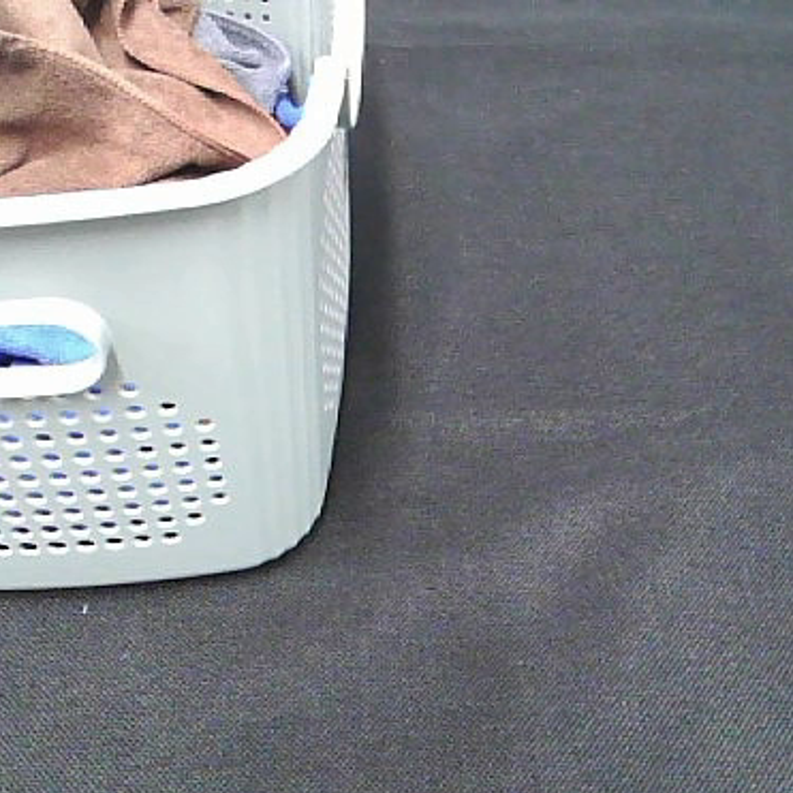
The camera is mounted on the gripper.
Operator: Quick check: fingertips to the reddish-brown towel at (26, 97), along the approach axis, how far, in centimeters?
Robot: 37.1 cm
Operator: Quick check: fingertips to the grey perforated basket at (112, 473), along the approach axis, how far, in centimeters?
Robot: 23.4 cm
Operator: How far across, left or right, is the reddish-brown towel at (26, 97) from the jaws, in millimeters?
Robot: Left 153 mm
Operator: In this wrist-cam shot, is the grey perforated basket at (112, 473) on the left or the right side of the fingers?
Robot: Left
